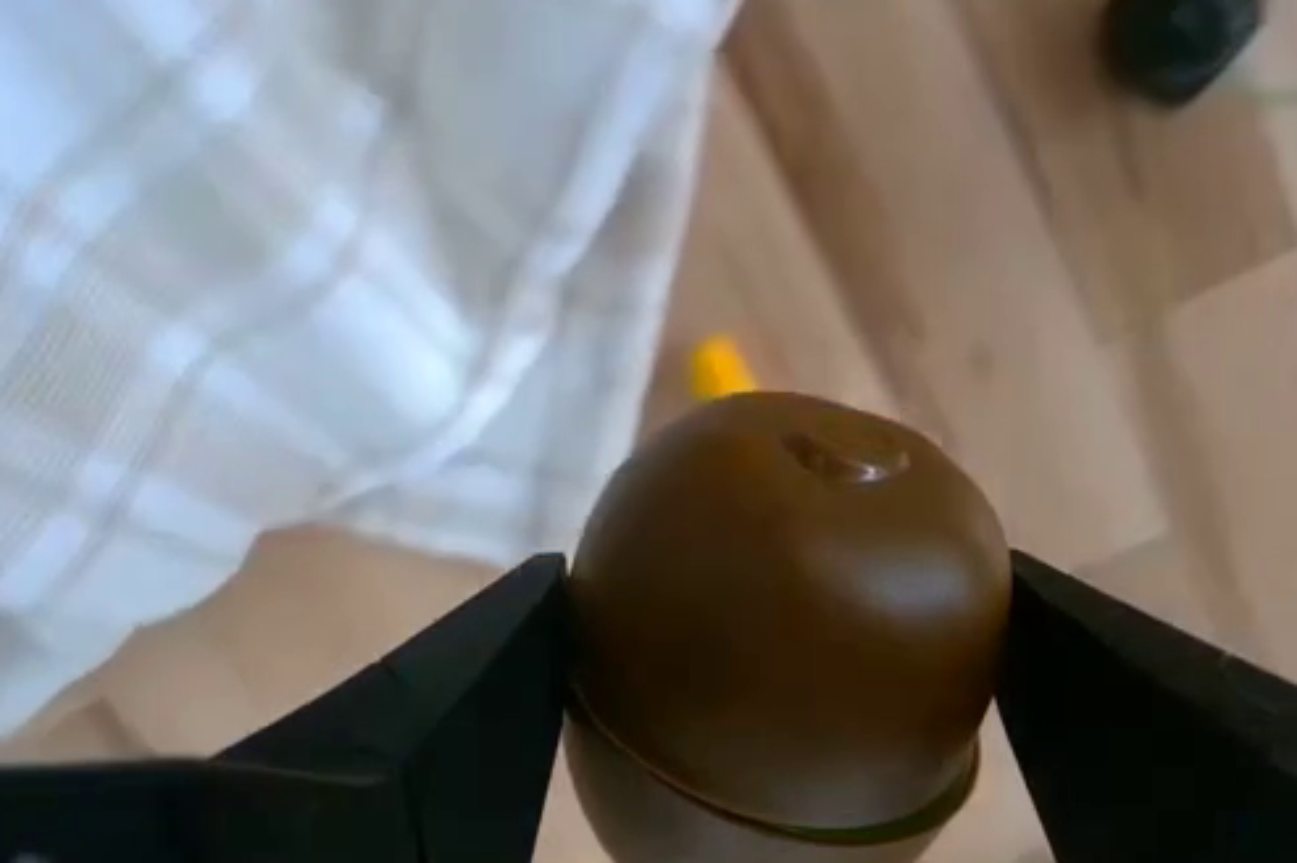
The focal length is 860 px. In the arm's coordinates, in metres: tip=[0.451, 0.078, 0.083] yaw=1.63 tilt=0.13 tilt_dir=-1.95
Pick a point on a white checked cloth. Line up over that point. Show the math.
White checked cloth: pixel (272, 203)
Going straight down, the gripper lands at: (788, 587)
Offset right in the image ~ -0.085 m
Offset up in the image ~ 0.046 m
Image right, in the arm's axes = (cos(yaw), sin(yaw)) = (cos(1.63), sin(1.63)) = (-0.059, 0.998)
Image up, in the arm's axes = (-sin(yaw), cos(yaw)) = (-0.998, -0.059)
Move = offset right * image right + offset up * image up = -0.085 * (-0.059, 0.998) + 0.046 * (-0.998, -0.059) = (-0.041, -0.088) m
Target = tip + move = (0.451, 0.078) + (-0.041, -0.088) = (0.410, -0.010) m
Length of the move = sqrt((-0.041)**2 + (-0.088)**2) = 0.097 m
Already lined up (within 0.02 m)? 0.097 >= 0.02, so no
